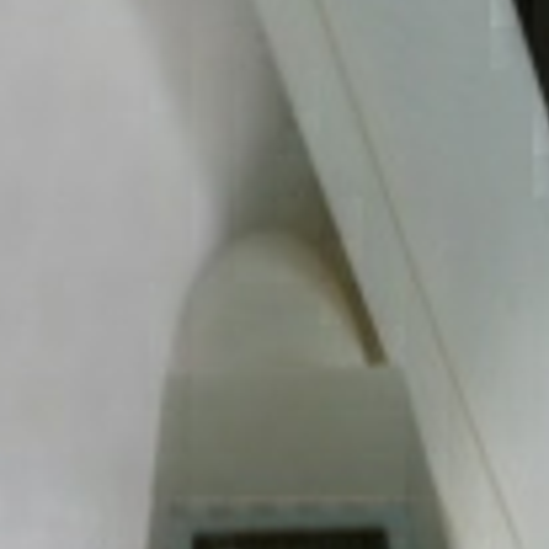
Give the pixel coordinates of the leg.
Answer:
(306, 493)

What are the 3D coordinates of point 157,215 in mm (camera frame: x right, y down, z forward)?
(-19, -5, 139)

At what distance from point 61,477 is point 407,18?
0.074 m

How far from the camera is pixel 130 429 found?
0.144 meters

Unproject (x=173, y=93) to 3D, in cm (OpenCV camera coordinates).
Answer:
(-1.6, -1.6, 13.7)

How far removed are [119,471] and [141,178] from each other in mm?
29

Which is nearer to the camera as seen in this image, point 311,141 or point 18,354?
point 311,141

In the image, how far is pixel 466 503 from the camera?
121mm

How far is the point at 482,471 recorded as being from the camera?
0.121 metres

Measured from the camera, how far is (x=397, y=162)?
113 millimetres

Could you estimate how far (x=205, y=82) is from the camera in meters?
0.137

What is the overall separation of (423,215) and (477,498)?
2.5 centimetres

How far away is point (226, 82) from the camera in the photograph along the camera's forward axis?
0.137 metres

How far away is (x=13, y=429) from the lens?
14.2 centimetres

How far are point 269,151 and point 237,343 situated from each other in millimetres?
21

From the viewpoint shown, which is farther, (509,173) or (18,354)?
(18,354)

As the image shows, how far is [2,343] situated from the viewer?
0.140 m
